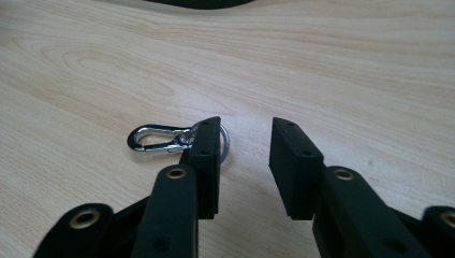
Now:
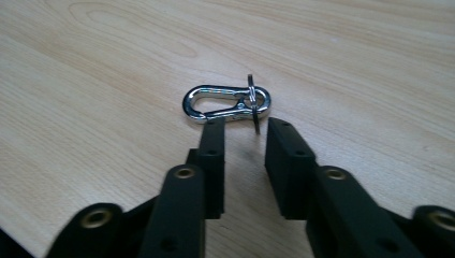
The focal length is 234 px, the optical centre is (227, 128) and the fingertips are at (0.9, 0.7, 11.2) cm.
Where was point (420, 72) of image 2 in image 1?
[364, 96]
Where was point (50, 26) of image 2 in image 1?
[46, 74]
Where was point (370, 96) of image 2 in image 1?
[323, 120]
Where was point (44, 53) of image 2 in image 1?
[40, 98]
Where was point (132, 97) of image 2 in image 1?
[117, 133]
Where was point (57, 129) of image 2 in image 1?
[51, 166]
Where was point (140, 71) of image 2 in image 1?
[124, 110]
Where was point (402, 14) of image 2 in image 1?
[349, 47]
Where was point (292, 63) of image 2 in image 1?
[256, 95]
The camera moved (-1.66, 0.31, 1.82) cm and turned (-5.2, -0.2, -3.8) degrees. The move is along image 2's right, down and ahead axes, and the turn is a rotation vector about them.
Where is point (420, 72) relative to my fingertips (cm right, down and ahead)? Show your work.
Match in image 1: (364, 96)
Lens distortion: small
Corrected for the turn = (364, 96) rotated by (5.2, 0.2, 3.8) degrees = (370, 83)
Disparity in x = 370 − 420 = -50 px
Pixels from centre = 370 − 227 = 143 px
Depth = (focal length × move right − pixels from centre × move ahead) / disparity = (234 × (-1.66) − 143 × 1.82) / (-50) = (-388.44 − 260.26) / (-50) = -648.7 / (-50) = 13.0 cm
Right of the camera = (x − centre x) × depth / focal length = (420 − 227) × 13.0 / 234 = 10.7 cm
Down from the camera = (y − centre y) × depth / focal length = (72 − 128) × 13.0 / 234 = -3.1 cm
From the fingertips = (right, down, depth) − fingertips = (10.7, -3.1, 13.0) − (0.9, 0.7, 11.2) = (9.8, -3.8, 1.8) cm
Between the fingers? no
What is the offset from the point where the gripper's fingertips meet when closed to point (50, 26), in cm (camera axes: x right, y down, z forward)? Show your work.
Match in image 1: (46, 74)
Lens distortion: small
Corrected for the turn = (46, 74) rotated by (5.2, 0.2, 3.8) degrees = (47, 39)
Disparity in y = 39 − 26 = 13 px
Pixels from centre = 39 − 128 = -89 px
Depth = (focal length × move down − pixels from centre × move ahead) / disparity = (234 × 0.31 − (-89) × 1.82) / 13 = (72.54 − (-161.98)) / 13 = 234.52 / 13 = 18.0 cm
Right of the camera ≈ -13.7 cm
Down from the camera ≈ -8.0 cm
From the fingertips = (right, down, depth) − fingertips = (-13.7, -8.0, 18.0) − (0.9, 0.7, 11.2) = (-14.6, -8.7, 6.8) cm
Between the fingers? no
